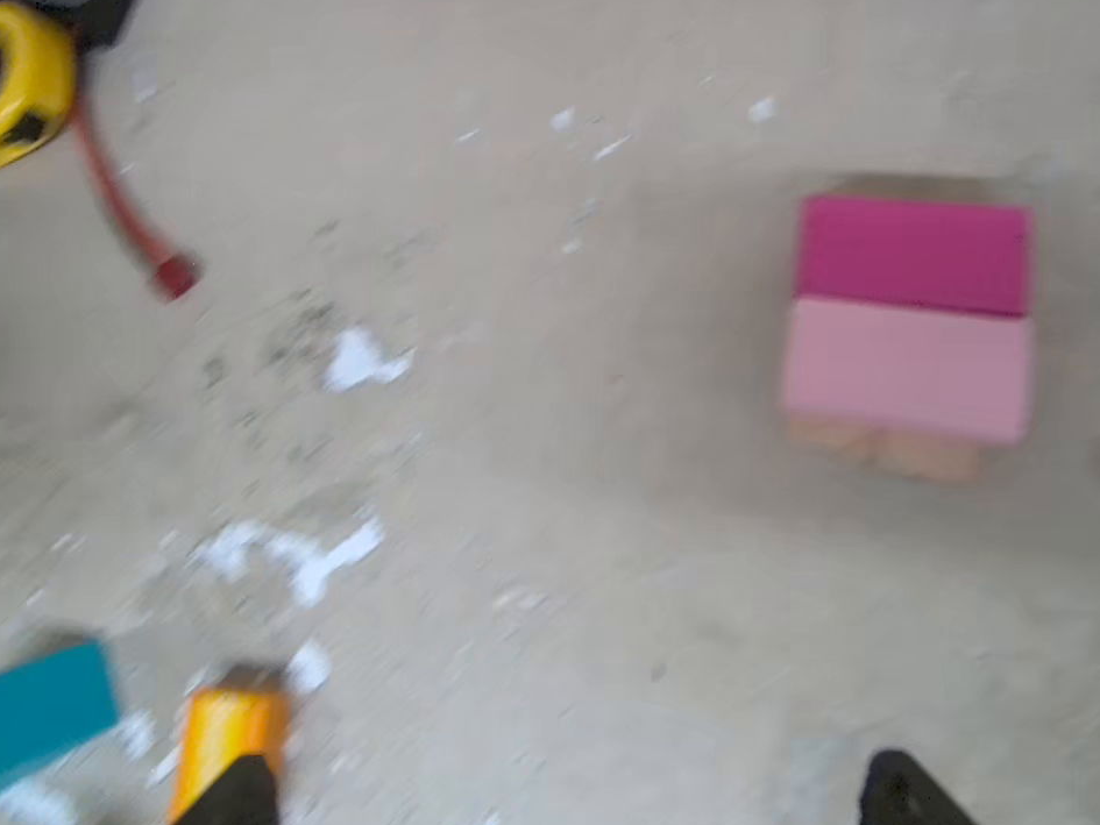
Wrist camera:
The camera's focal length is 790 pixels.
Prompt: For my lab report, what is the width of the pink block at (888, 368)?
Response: 3.1 centimetres

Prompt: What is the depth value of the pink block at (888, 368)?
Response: 20.9 centimetres

